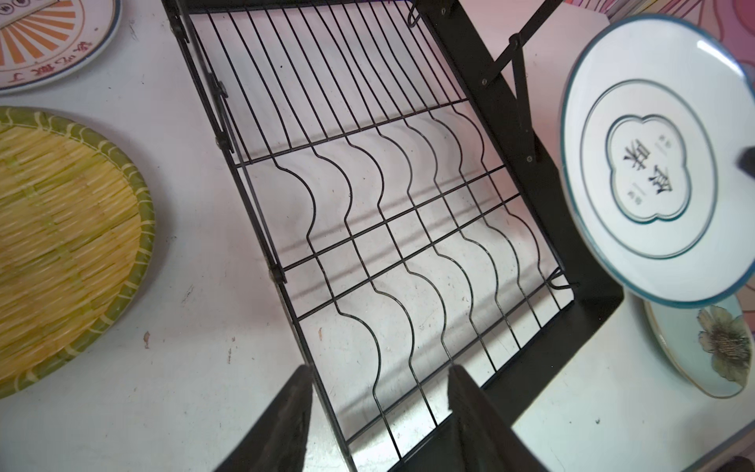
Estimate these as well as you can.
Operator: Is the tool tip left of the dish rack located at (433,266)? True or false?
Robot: true
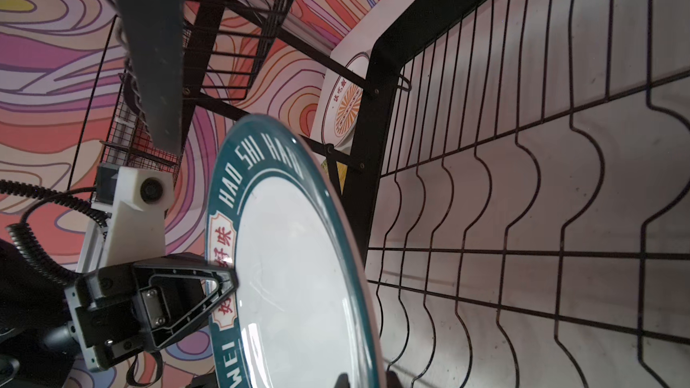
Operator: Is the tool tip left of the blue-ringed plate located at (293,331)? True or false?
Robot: false
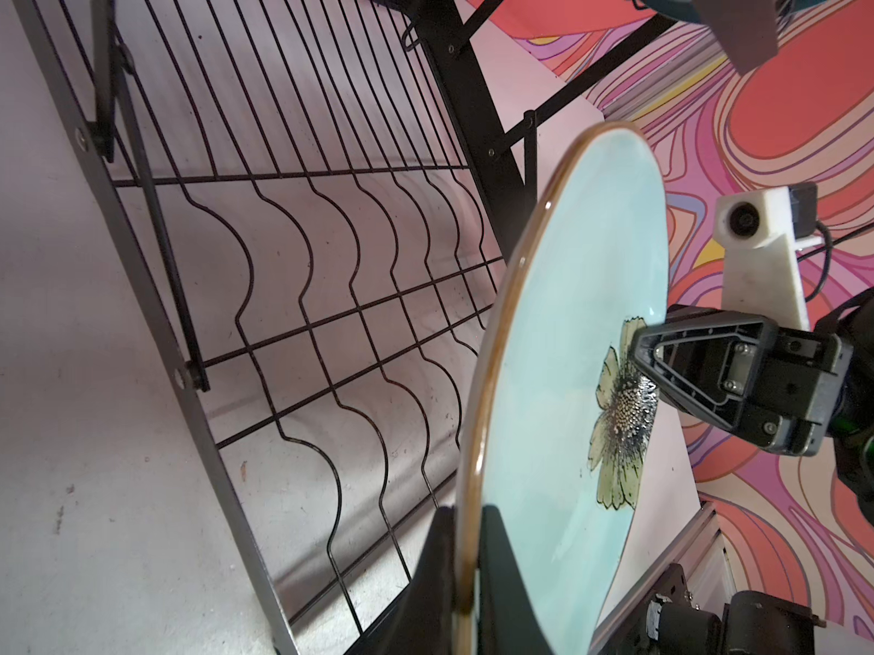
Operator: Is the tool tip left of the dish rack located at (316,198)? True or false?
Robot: false
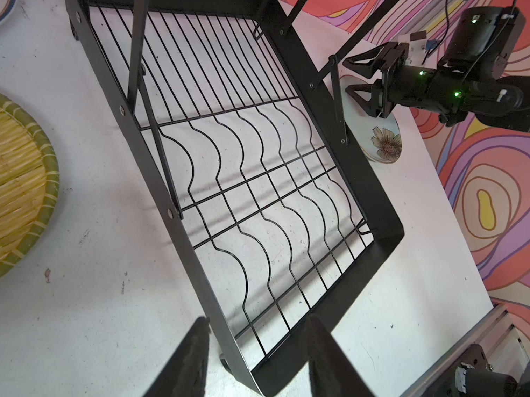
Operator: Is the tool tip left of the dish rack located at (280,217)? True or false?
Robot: true
